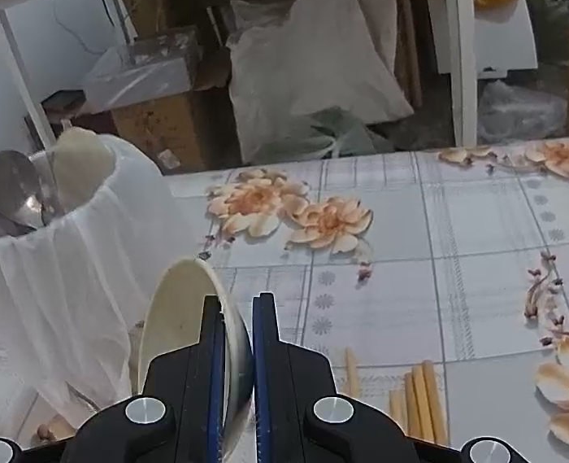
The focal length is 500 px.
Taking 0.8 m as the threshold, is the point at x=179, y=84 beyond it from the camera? Yep
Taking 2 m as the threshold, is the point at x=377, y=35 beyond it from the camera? Nope
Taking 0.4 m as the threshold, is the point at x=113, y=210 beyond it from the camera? Nope
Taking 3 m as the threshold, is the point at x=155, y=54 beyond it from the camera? Nope
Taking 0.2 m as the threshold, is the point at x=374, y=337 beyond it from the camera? Yep
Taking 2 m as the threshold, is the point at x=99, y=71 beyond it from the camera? Nope
